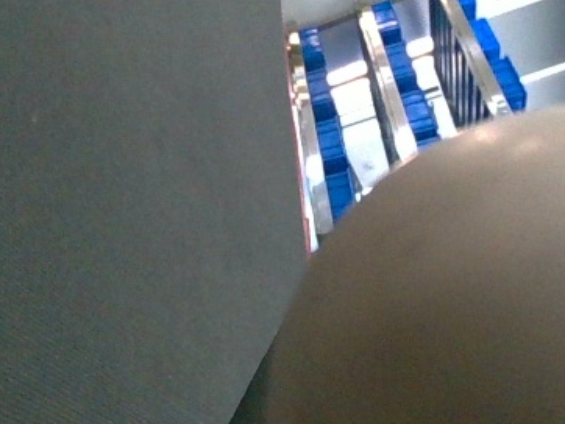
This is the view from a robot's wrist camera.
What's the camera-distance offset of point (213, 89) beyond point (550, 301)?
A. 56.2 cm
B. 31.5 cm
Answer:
A.
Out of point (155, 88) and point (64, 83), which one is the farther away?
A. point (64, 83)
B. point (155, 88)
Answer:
B.
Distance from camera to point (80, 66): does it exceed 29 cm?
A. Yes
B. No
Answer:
A.
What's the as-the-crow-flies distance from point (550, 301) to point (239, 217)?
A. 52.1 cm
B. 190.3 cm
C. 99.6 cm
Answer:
A.
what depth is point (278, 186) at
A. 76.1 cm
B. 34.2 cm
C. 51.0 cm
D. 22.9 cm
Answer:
A.
